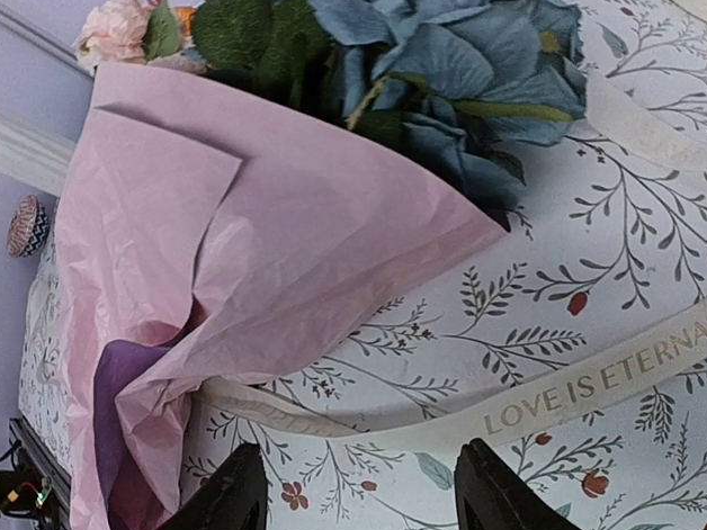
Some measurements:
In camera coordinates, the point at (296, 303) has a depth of 0.130m.
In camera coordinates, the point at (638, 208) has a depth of 0.141m.
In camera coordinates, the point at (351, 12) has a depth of 0.115m.
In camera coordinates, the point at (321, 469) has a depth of 0.182m.
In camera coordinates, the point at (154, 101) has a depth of 0.156m.
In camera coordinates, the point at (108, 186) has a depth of 0.161m.
